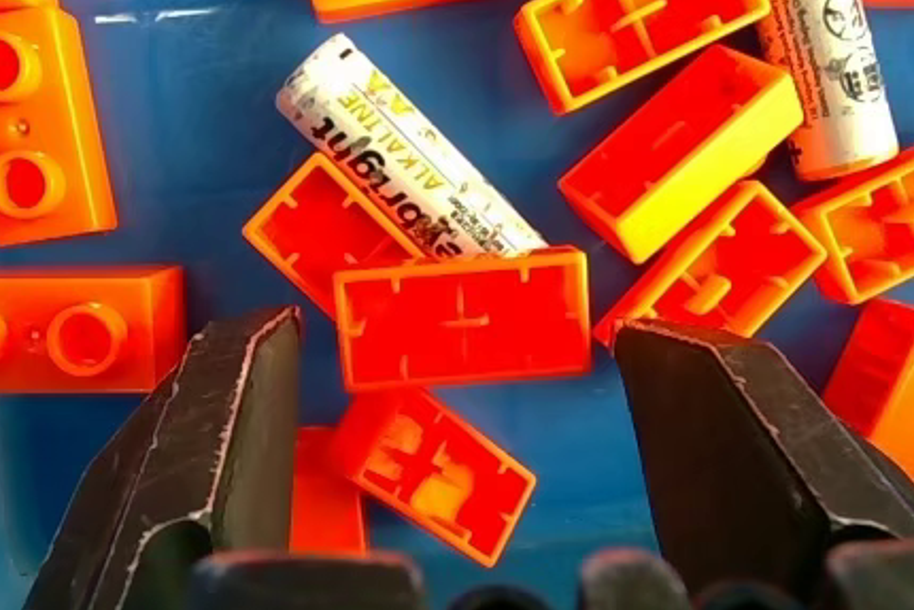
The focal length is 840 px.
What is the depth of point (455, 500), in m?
0.131
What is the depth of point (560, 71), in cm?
12.3
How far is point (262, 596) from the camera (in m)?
0.059
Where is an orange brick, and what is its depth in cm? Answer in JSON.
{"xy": [460, 322], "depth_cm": 11.5}
